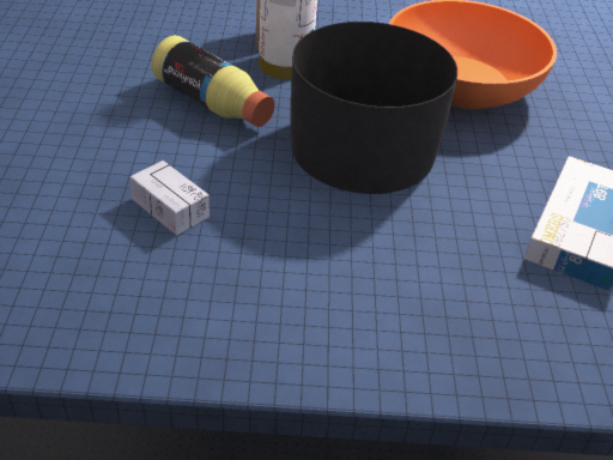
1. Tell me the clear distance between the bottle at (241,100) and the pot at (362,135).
1.9 centimeters.
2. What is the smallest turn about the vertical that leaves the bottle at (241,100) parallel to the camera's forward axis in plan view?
52°.
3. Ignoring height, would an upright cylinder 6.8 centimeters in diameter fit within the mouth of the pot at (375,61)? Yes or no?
Yes.
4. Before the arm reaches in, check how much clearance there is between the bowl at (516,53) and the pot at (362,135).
0.5 centimeters.
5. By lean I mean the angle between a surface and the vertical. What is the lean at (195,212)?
0°.
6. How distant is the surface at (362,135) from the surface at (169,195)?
16.1 centimeters.
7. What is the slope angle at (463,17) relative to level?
71°.
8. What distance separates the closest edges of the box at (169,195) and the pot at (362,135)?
10.1 centimeters.
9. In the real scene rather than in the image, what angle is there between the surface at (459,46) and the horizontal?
39°.
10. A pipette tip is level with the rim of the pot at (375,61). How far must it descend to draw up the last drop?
8.8 centimeters.
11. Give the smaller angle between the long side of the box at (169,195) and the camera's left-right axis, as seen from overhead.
45°.
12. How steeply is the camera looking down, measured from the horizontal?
42°.
